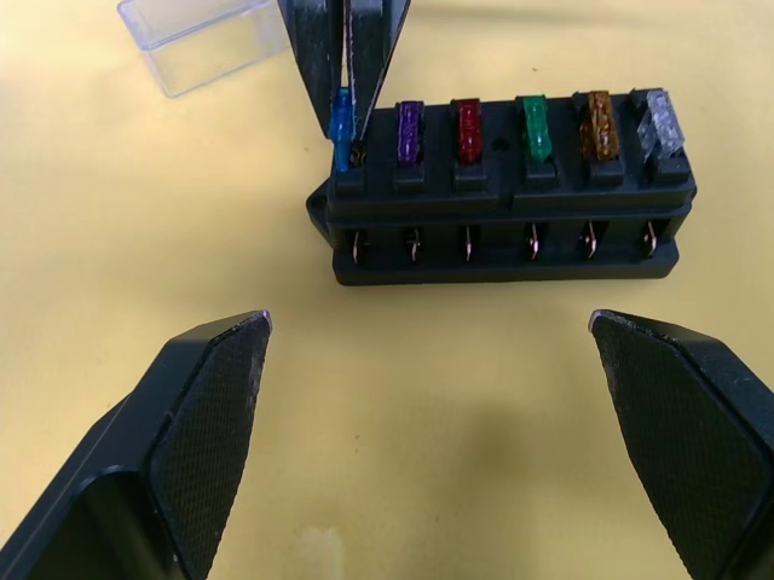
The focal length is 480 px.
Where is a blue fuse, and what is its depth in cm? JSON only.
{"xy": [340, 127], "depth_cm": 11.8}
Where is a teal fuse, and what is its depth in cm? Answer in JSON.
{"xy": [536, 111], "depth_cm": 12.0}
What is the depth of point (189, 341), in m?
0.075
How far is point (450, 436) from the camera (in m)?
0.116
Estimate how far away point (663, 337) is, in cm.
7.6
